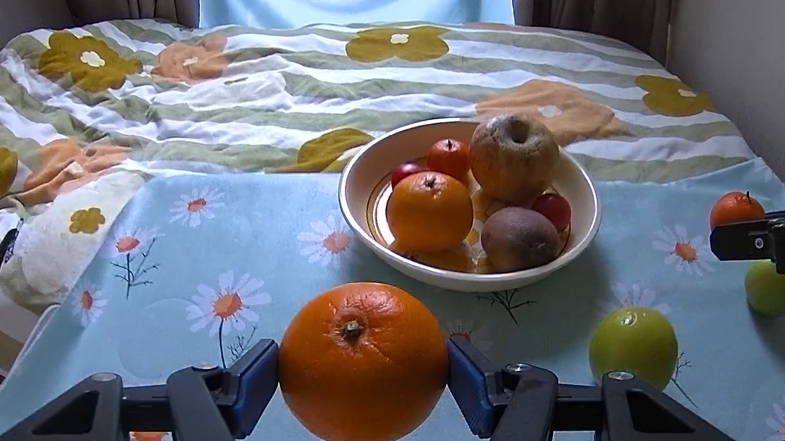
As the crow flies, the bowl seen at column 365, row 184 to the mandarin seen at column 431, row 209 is 9.2 cm.
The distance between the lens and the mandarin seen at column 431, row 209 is 30.0 cm.
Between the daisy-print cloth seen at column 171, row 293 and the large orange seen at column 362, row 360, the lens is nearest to the large orange.
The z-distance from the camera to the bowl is 37.7 cm.
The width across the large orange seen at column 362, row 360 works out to 5.2 cm.
